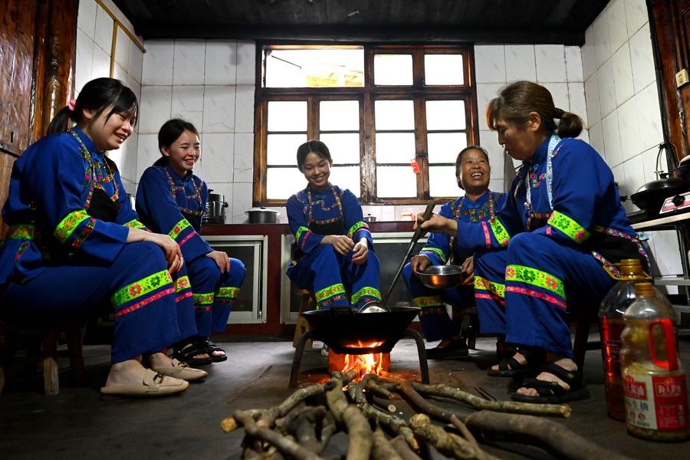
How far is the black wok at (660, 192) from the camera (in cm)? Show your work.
Edge pixels: (639, 209), (678, 178)
Actual size ≈ 30.8 cm
Apparent size = √((678 - 639)² + (209 - 178)²) = 50 px
Focal length ≈ 410 px
Distance from the camera = focal length × actual size / apparent size = 410 × 30.8 / 50 = 252.6 cm
